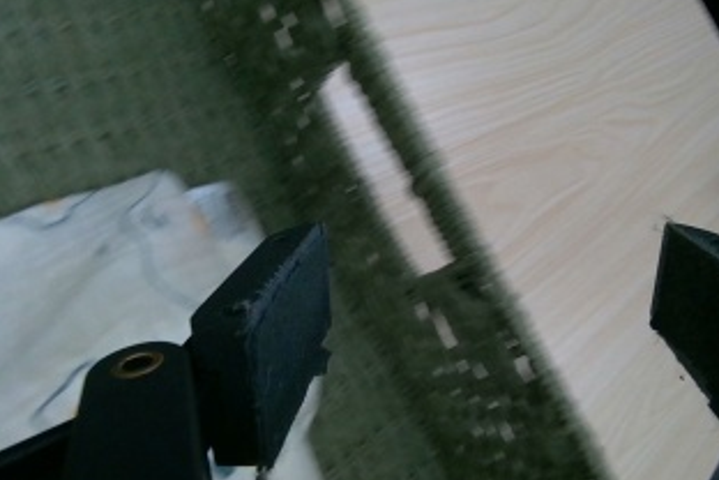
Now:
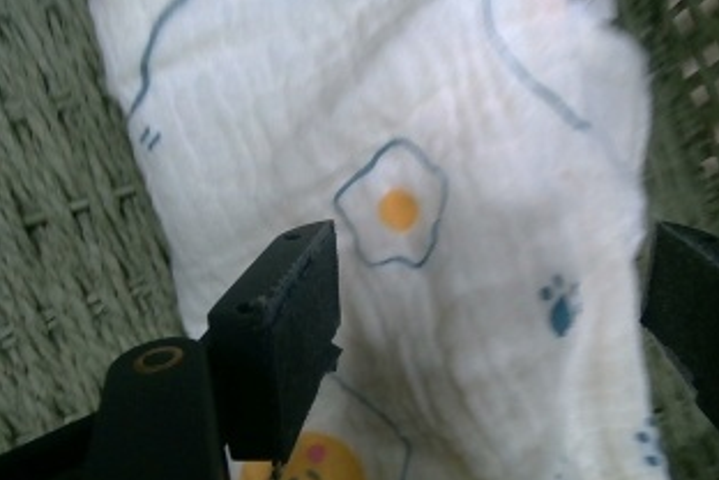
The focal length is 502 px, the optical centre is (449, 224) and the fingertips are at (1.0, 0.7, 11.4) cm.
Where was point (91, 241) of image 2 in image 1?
out of view
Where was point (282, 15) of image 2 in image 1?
out of view
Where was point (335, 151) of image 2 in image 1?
[33, 378]
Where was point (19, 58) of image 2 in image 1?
out of view
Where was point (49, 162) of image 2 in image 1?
out of view
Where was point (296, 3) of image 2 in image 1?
out of view
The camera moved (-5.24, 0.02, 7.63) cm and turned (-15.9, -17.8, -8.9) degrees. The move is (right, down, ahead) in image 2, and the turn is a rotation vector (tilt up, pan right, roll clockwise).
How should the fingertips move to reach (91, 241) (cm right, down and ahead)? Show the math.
Same point in image 1: out of view, so can't triangulate
Depth: about 12.4 cm
Right of the camera: about -9.0 cm
Down from the camera: about 0.4 cm
From the fingertips = (right, down, depth) - fingertips = (-9.0, 0.4, 12.4) - (1.0, 0.7, 11.4) = (-10.0, -0.3, 1.0) cm
If I closed now, would that point be between the fingertips? no
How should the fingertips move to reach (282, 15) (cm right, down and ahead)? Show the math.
Same point in image 1: out of view, so can't triangulate
Depth: about 12.3 cm
Right of the camera = (x - centre x) * depth / focal length = (282 - 449) * 12.3 / 502 = -4.1 cm
Down from the camera = (y - centre y) * depth / focal length = (15 - 224) * 12.3 / 502 = -5.1 cm
From the fingertips = (right, down, depth) - fingertips = (-4.1, -5.1, 12.3) - (1.0, 0.7, 11.4) = (-5.1, -5.8, 0.9) cm
If I closed now, would that point be between the fingertips? no
